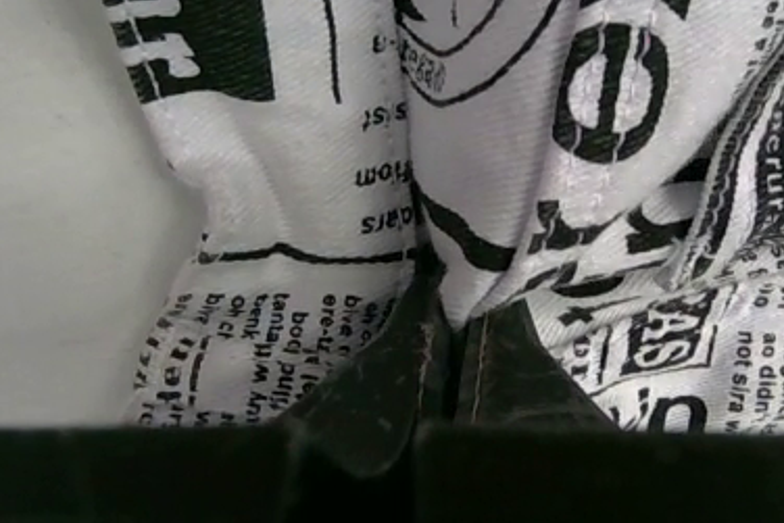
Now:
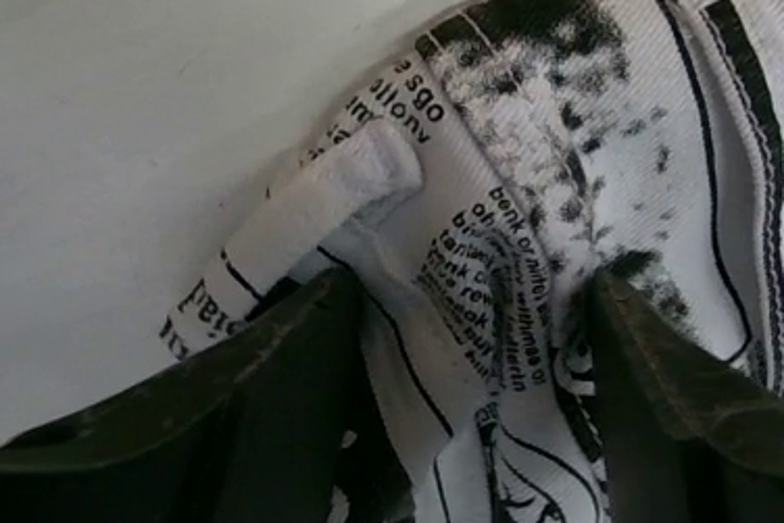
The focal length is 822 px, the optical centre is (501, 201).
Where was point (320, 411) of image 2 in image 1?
on the gripper
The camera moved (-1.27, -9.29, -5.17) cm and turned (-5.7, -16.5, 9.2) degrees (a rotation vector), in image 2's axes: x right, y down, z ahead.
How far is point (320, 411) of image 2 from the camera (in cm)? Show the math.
Match in image 1: it moves with the camera, so can't triangulate
Depth: about 11.8 cm
